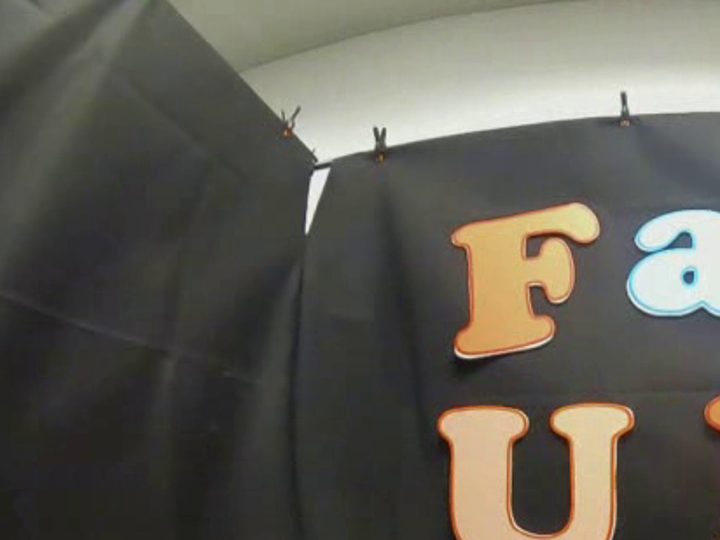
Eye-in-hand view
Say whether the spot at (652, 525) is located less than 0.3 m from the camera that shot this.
No
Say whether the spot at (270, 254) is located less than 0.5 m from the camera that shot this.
No
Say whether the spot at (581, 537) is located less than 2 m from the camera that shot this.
Yes
